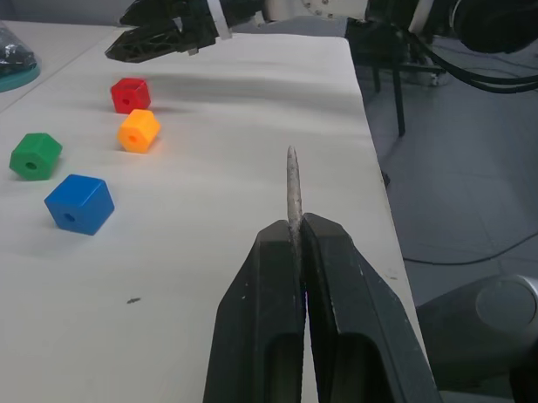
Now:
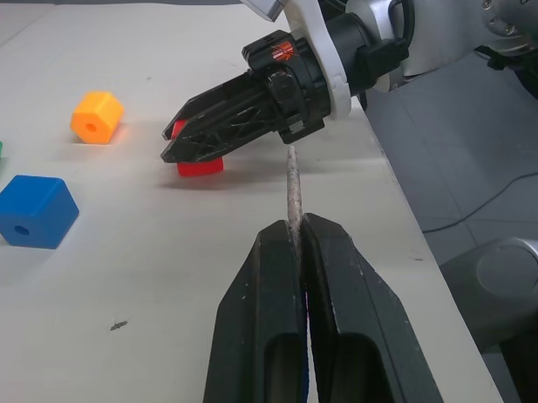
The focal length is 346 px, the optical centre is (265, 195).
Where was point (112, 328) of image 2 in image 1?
[128, 302]
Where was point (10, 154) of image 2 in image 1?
[67, 156]
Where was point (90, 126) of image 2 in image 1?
[132, 138]
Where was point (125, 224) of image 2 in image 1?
[149, 222]
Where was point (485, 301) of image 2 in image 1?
[480, 332]
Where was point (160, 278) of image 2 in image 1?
[171, 268]
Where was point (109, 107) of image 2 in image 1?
[149, 123]
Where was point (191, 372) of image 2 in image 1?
[184, 343]
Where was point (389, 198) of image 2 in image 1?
[378, 222]
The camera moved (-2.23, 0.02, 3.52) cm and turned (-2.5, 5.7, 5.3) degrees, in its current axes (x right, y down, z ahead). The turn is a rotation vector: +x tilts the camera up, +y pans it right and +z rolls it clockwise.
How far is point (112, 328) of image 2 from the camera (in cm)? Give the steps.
In image 1: (128, 302)
Lens distortion: small
With the camera's turn undone = (128, 302) rotated by (2.5, -5.7, -5.3) degrees = (99, 304)
Parallax in y = 304 - 328 = -24 px
Pixels from centre = 304 - 195 = 109 px
Depth = (focal length * move down - pixels from centre * move ahead) / parallax = (346 * 0.02 - 109 * 3.52) / (-24) = (6.92 - 383.68) / (-24) = -376.76 / (-24) = 15.7 cm
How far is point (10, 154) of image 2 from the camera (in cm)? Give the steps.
In image 1: (67, 156)
Lens distortion: small
With the camera's turn undone = (67, 156) rotated by (2.5, -5.7, -5.3) degrees = (13, 159)
Parallax in y = 159 - 154 = 5 px, too small to triangulate
Depth ≈ 25.2 cm
